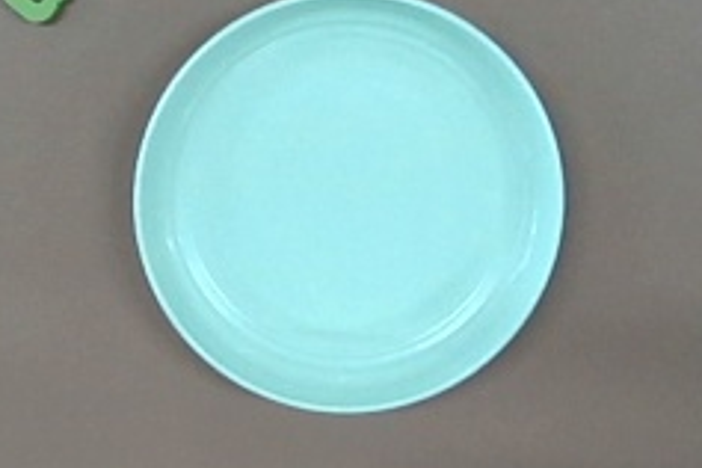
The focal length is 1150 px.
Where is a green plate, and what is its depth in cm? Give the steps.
Pixel: (351, 199)
Edges: (134, 201), (564, 201)
Apparent size = 564 - 134 = 430 px
Physical size ≈ 19.8 cm
Distance from the camera = focal length * physical size / apparent size = 1150 * 19.8 / 430 = 53.0 cm
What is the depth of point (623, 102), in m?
0.536
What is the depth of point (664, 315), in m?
0.560
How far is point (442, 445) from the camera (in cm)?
58.1
